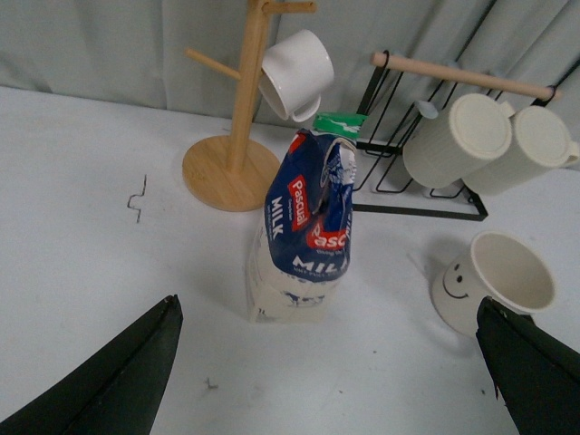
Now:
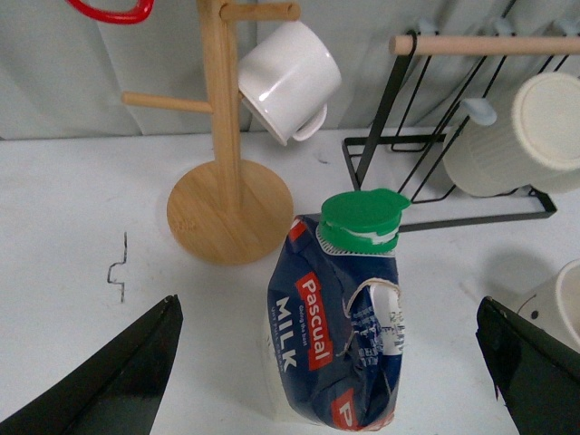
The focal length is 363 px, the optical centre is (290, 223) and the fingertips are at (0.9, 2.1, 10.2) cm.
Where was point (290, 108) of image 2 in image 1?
[296, 89]
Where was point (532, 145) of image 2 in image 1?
[461, 138]
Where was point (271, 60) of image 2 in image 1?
[288, 51]
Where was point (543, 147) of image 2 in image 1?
[469, 141]
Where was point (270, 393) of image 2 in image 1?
[252, 292]
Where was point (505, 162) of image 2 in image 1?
[444, 152]
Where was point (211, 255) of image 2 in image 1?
[214, 198]
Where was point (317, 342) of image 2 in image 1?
[299, 215]
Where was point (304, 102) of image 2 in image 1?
[306, 87]
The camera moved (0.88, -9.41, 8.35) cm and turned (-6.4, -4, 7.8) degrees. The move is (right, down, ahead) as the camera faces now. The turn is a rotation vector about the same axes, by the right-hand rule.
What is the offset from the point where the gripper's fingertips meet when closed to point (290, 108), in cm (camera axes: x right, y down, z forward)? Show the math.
Same point in image 1: (296, 89)
Lens distortion: small
Corrected for the turn = (296, 89) rotated by (6.4, 4, -7.8) degrees = (300, 39)
Shift in y = 39 - 108 = -69 px
Pixels from centre = 39 - 223 = -184 px
Depth = (focal length · move down - pixels from centre · move ahead) / shift = (363 · (-9.41) - (-184) · 8.35) / (-69) = (-3415.83 - (-1536.4)) / (-69) = -1879.43 / (-69) = 27.2 cm
Right of the camera = (x - centre x) · depth / focal length = (290 - 290) · 27.2 / 363 = 0.0 cm
Down from the camera = (y - centre y) · depth / focal length = (108 - 223) · 27.2 / 363 = -8.6 cm
From the fingertips = (right, down, depth) - fingertips = (0.0, -8.6, 27.2) - (0.9, 2.1, 10.2) = (-0.9, -10.7, 17.0) cm
Is that point where the fingertips would close? no
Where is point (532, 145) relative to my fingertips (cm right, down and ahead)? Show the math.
Same point in image 1: (461, 138)
Lens distortion: small
Corrected for the turn = (461, 138) rotated by (6.4, 4, -7.8) degrees = (483, 64)
Shift in y = 64 - 145 = -81 px
Pixels from centre = 64 - 223 = -159 px
Depth = (focal length · move down - pixels from centre · move ahead) / shift = (363 · (-9.41) - (-159) · 8.35) / (-81) = (-3415.83 - (-1327.65)) / (-81) = -2088.18 / (-81) = 25.8 cm
Right of the camera ≈ 17.4 cm
Down from the camera ≈ -5.6 cm
From the fingertips = (right, down, depth) - fingertips = (17.4, -5.6, 25.8) - (0.9, 2.1, 10.2) = (16.5, -7.7, 15.6) cm
Is that point where the fingertips would close? no
